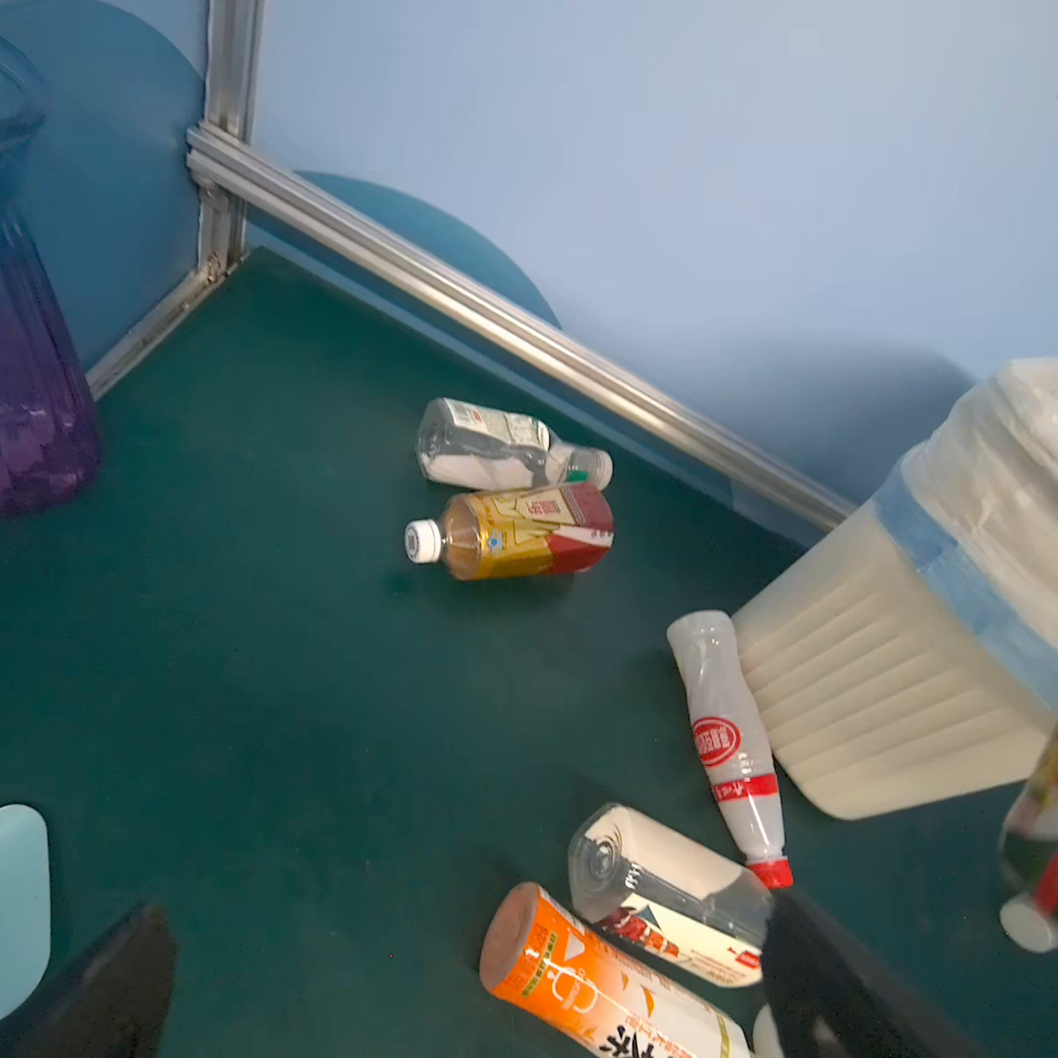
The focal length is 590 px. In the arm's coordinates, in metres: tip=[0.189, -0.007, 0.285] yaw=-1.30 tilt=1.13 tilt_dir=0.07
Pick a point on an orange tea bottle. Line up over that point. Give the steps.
Orange tea bottle: at (522, 531)
Spot straight below the gripper: (247, 1004)
Gap right in the image ≈ 0.144 m
Gap up in the image ≈ 0.283 m
Image right, in the arm's axes = (cos(yaw), sin(yaw)) = (cos(-1.30), sin(-1.30)) = (0.267, -0.964)
Image up, in the arm's axes = (-sin(yaw), cos(yaw)) = (0.964, 0.267)
Move = gap right × image right + gap up × image up = 0.144 × (0.267, -0.964) + 0.283 × (0.964, 0.267) = (0.311, -0.063) m
Goal = tip + move = (0.189, -0.007) + (0.311, -0.063) = (0.500, -0.070) m
Length of the move = √(0.311² + (-0.063)²) = 0.317 m
Lined up before the move (within 0.02 m)? 0.317 ≥ 0.02, so no
